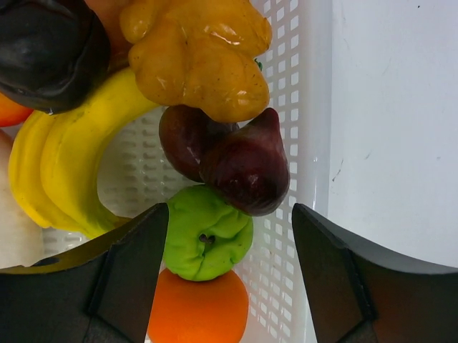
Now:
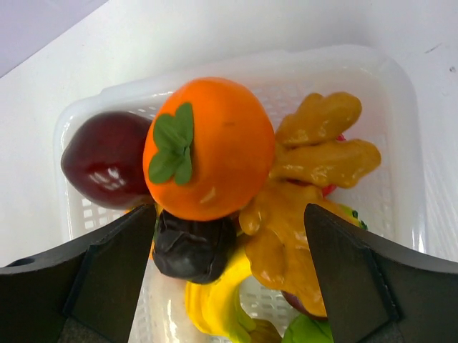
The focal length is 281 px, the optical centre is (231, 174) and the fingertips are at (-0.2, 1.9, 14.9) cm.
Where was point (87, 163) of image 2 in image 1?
out of view
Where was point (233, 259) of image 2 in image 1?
[106, 81]
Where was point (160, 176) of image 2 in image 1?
out of view
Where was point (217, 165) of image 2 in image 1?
out of view
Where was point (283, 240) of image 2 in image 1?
[187, 33]
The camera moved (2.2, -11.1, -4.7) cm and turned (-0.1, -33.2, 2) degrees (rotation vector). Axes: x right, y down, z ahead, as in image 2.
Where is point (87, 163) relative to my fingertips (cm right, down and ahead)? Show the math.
Match in image 1: out of view, so can't triangulate
Depth ~ 19.0 cm
Right of the camera = (x - centre x) * depth / focal length = (87 - 231) * 19.0 / 281 = -9.7 cm
Down from the camera = (y - centre y) * depth / focal length = (163 - 174) * 19.0 / 281 = -0.7 cm
From the fingertips = (right, down, depth) - fingertips = (-9.7, -0.7, 19.0) - (-0.2, 1.9, 14.9) = (-9.5, -2.6, 4.1) cm
Between the fingers? no
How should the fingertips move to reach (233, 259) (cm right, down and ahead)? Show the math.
Match in image 1: (106, 81)
Lens distortion: small
With the camera's turn undone = (106, 81) rotated by (0.1, 33.2, -2) degrees = (274, 89)
Disparity in y = 89 - 259 = -170 px
Pixels from centre = 89 - 174 = -85 px
Depth = (focal length * move down - pixels from centre * move ahead) / disparity = (281 * (-11.1) - (-85) * (-4.7)) / (-170) = (-3119.1 - 399.5) / (-170) = -3518.6 / (-170) = 20.7 cm
Right of the camera = (x - centre x) * depth / focal length = (233 - 231) * 20.7 / 281 = 0.1 cm
Down from the camera = (y - centre y) * depth / focal length = (259 - 174) * 20.7 / 281 = 6.3 cm
From the fingertips = (right, down, depth) - fingertips = (0.1, 6.3, 20.7) - (-0.2, 1.9, 14.9) = (0.3, 4.4, 5.8) cm
Between the fingers? no
